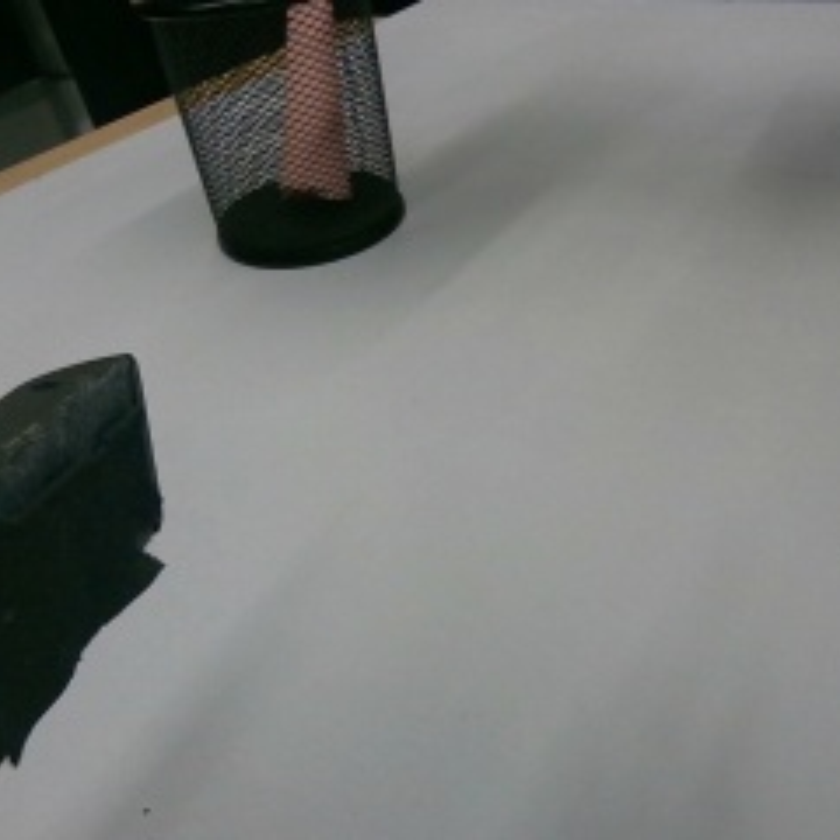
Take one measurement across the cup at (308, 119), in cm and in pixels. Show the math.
Physical size ≈ 7.7 cm
Opposite edges: (189, 138), (387, 108)
Size in pixels = √((387 - 189)² + (138 - 108)²) = 200 px
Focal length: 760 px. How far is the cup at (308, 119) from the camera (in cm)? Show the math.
Depth = focal length × physical size / size in pixels = 760 × 7.7 / 200 = 29.3 cm
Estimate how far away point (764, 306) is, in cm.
25.6
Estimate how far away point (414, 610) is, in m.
0.177
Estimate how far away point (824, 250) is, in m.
0.281
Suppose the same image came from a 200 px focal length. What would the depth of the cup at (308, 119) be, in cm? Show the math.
Depth = focal length × physical size / size in pixels = 200 × 7.7 / 200 = 7.7 cm
